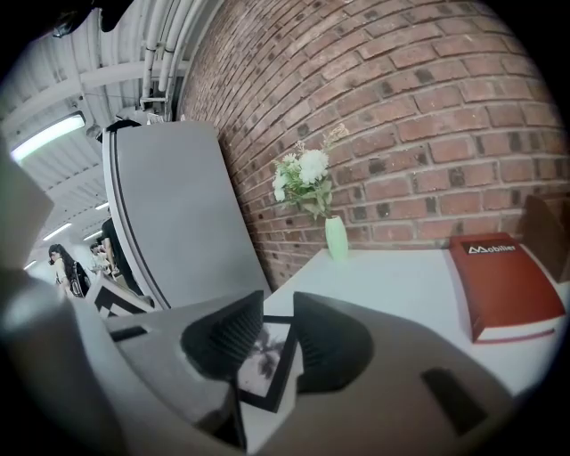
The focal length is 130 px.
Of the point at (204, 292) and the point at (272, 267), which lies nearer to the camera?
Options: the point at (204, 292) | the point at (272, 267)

the point at (204, 292)

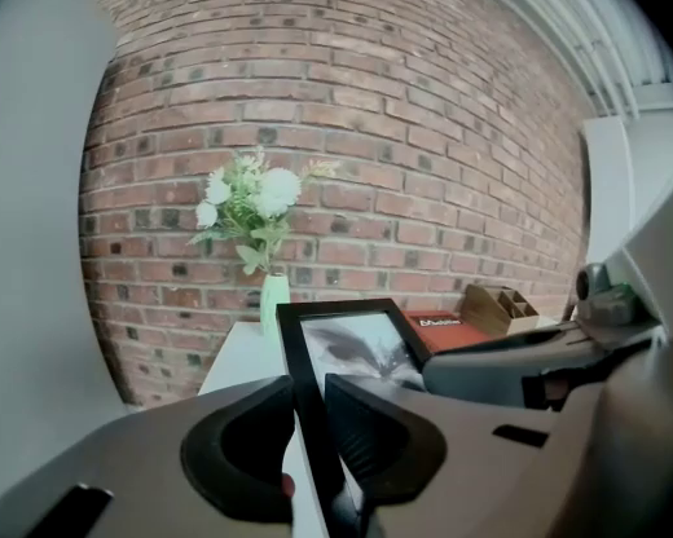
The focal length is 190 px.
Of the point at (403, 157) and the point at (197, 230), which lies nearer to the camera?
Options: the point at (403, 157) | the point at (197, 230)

the point at (197, 230)

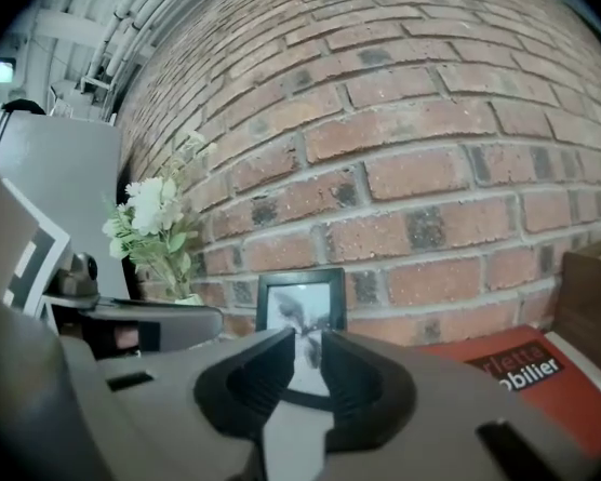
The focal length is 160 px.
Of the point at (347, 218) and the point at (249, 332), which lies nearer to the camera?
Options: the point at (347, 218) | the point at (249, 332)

the point at (347, 218)

